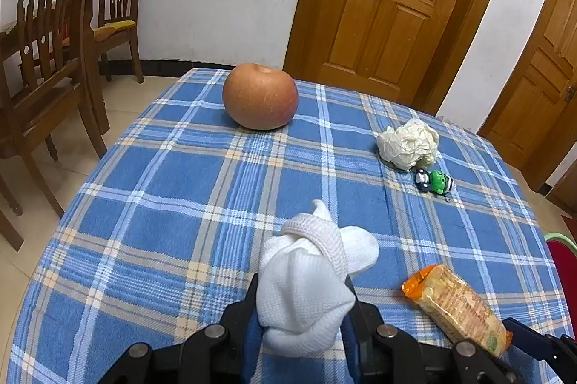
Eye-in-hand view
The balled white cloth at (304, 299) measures four centimetres across.
